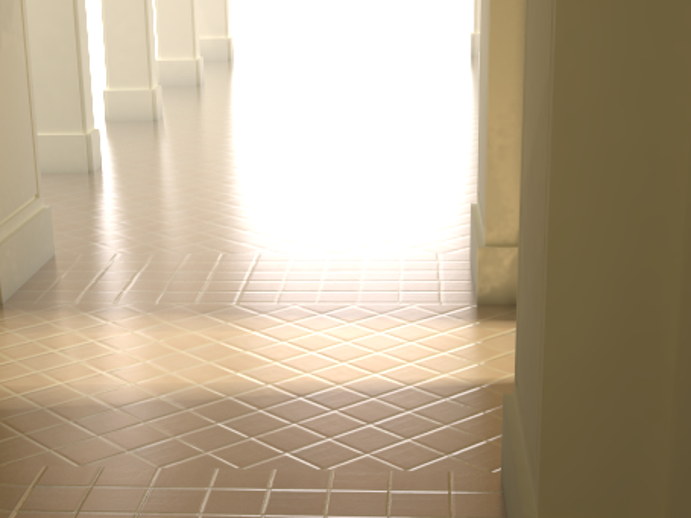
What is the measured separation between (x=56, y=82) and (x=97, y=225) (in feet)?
9.90

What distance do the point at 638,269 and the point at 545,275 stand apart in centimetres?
33

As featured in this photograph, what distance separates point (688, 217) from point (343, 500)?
2398 millimetres

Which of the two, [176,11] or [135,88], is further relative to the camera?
[176,11]

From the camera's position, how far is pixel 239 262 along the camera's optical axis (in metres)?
10.9

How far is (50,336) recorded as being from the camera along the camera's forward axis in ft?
29.6

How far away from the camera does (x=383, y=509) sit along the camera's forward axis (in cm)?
629

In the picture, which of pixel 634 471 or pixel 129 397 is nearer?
pixel 634 471

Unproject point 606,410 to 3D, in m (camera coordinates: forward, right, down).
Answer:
(5.07, 0.99, 0.58)

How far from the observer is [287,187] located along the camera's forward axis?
45.5 feet

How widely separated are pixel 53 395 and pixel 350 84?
14.8 m

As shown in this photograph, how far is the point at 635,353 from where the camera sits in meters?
5.01

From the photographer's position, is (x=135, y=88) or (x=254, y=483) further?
(x=135, y=88)

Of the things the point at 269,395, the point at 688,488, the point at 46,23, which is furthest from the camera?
the point at 46,23

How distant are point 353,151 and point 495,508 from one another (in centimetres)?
994

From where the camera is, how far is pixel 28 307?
382 inches

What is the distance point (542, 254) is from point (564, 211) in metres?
0.26

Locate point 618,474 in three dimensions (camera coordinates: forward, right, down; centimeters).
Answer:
(514, 105, 84)

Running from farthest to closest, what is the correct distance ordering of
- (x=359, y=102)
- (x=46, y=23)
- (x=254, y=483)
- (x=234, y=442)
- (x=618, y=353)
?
(x=359, y=102), (x=46, y=23), (x=234, y=442), (x=254, y=483), (x=618, y=353)

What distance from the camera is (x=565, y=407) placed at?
200 inches

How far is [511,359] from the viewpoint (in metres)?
8.42

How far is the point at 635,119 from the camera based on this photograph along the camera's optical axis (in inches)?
189

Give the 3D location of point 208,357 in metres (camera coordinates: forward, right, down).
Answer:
(8.52, -0.88, 0.64)
